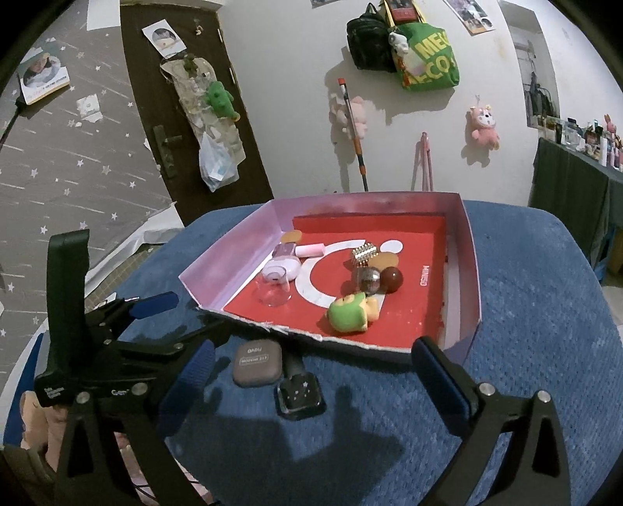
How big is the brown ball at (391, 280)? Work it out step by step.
Physical size ≈ 2.9 cm
Edge pixels: (391, 266), (391, 293)
Apparent size = 293 − 266 = 27 px
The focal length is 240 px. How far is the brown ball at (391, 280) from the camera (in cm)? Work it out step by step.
Distance = focal length × physical size / apparent size = 240 × 2.9 / 27 = 25.8 cm
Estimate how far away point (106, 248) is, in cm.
59.2
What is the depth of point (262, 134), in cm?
139.6
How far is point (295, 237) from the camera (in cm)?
37.9
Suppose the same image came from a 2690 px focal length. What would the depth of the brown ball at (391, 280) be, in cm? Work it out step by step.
Distance = focal length × physical size / apparent size = 2690 × 2.9 / 27 = 288.9 cm
